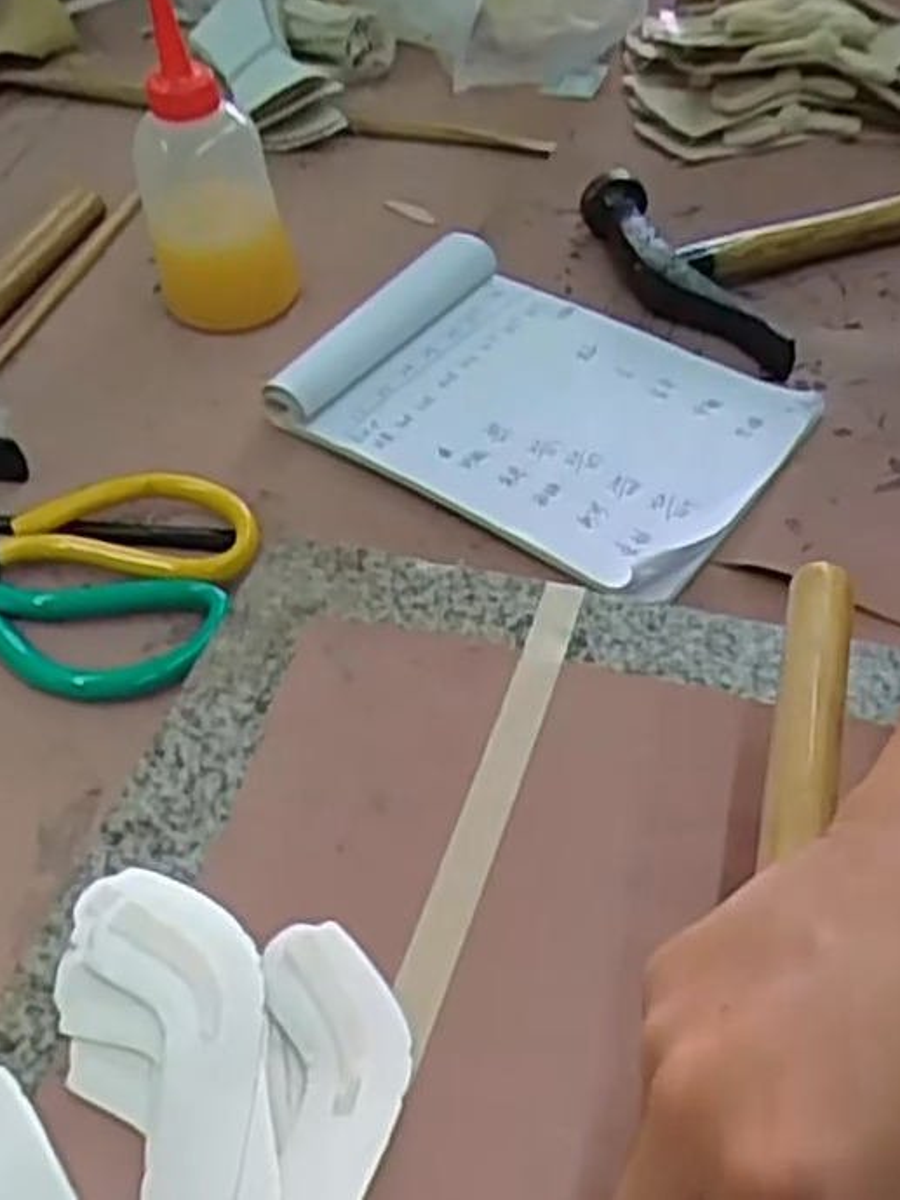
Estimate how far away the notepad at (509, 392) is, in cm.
52.6
